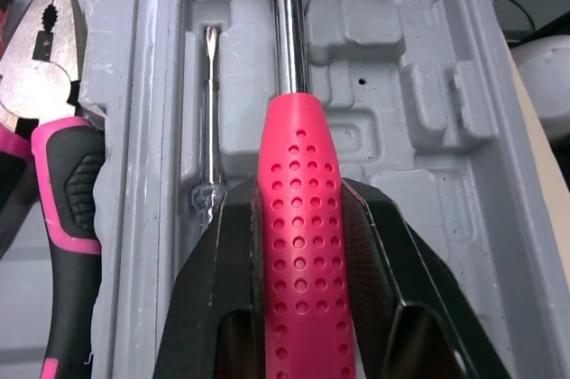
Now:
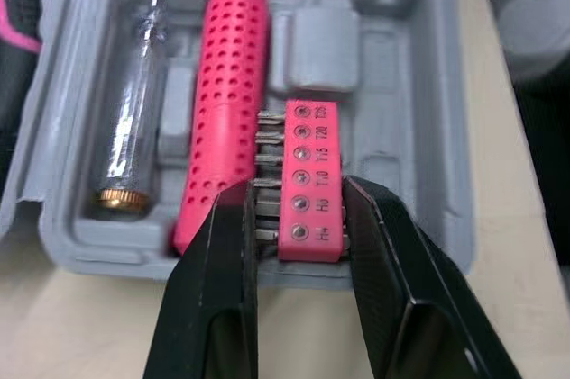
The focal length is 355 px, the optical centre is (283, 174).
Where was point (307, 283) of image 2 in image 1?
out of view
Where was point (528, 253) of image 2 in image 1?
out of view
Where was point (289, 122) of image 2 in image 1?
hidden
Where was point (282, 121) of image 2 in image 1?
hidden
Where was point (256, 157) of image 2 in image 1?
hidden
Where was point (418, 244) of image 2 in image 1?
on the gripper
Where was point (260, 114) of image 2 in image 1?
hidden
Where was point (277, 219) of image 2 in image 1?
out of view
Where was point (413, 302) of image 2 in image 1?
on the gripper
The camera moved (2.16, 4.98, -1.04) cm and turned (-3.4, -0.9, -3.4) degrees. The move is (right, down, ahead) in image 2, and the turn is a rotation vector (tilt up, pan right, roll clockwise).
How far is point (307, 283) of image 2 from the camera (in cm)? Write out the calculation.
Same point in image 1: out of view, so can't triangulate
Depth ≈ 9.1 cm
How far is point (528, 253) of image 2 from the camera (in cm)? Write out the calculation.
Same point in image 1: out of view, so can't triangulate
Depth ≈ 12.2 cm
